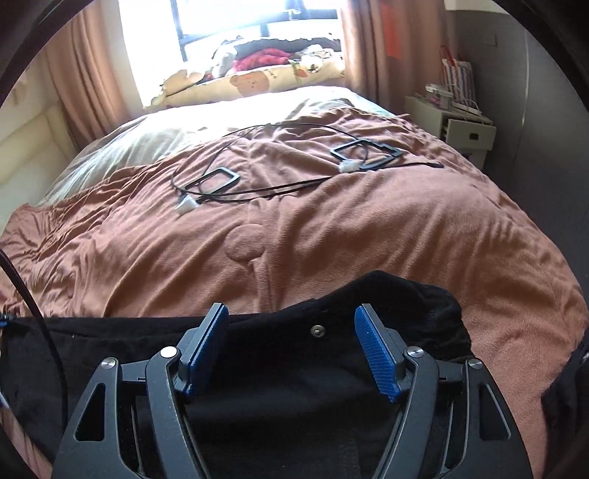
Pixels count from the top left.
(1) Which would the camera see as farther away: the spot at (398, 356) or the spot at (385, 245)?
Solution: The spot at (385, 245).
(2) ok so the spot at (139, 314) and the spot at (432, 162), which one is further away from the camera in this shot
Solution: The spot at (432, 162).
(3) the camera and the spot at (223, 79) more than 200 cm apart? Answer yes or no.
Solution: No.
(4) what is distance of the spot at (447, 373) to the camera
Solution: Approx. 6 cm.
